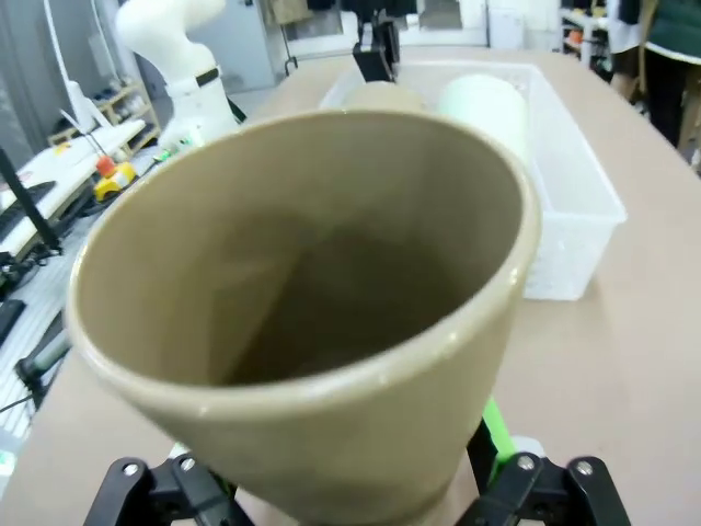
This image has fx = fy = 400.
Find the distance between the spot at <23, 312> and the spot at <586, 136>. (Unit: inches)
35.7
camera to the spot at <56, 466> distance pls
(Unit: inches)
7.6
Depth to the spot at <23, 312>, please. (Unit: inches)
21.3
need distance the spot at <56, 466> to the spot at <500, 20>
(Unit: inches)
151.0
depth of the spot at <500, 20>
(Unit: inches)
110.5
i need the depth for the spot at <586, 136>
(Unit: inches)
15.4
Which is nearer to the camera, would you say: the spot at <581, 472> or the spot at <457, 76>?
spot at <581, 472>
